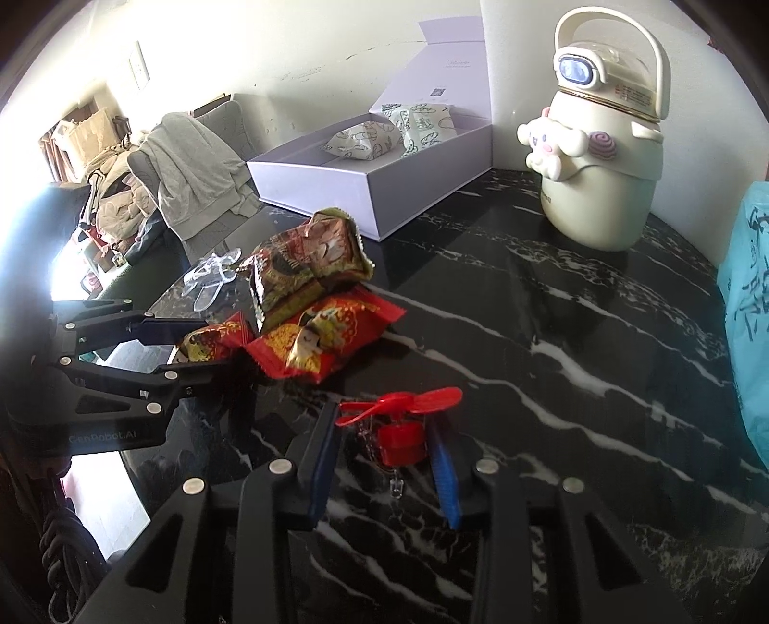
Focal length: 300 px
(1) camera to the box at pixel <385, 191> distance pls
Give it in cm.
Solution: 20.3
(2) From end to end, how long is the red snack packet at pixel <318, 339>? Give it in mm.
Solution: 74
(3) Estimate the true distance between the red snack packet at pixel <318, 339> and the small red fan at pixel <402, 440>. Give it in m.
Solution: 0.067
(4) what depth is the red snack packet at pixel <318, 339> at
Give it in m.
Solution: 0.144
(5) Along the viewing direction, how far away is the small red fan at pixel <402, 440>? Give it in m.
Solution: 0.105
